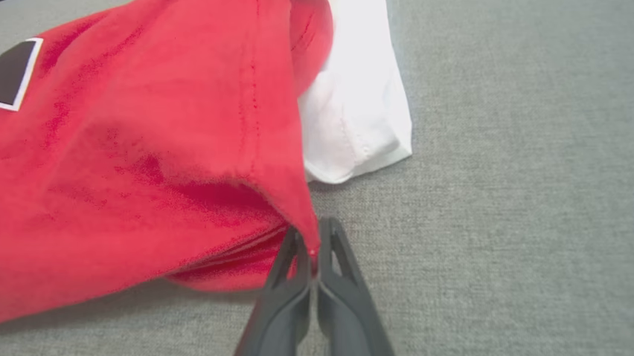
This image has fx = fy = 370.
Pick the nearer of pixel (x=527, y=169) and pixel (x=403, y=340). Pixel (x=403, y=340)
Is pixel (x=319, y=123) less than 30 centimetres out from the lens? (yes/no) Yes
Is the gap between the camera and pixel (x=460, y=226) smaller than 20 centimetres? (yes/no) Yes
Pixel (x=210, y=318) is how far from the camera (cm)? 12.3 centimetres
